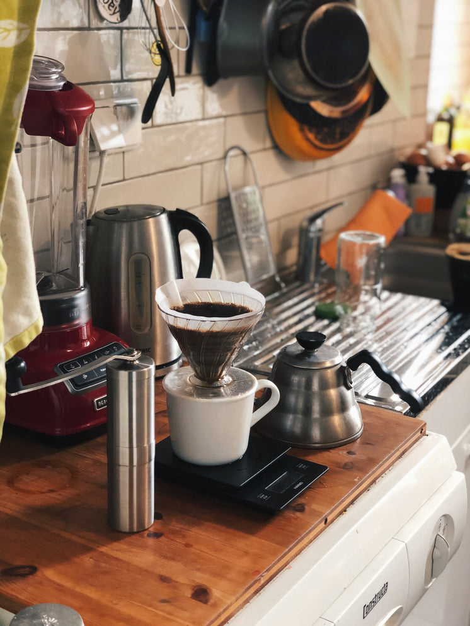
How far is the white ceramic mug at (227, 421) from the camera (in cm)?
98.9
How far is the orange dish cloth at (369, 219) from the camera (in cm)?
223.6
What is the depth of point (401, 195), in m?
2.455
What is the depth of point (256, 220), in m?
1.867
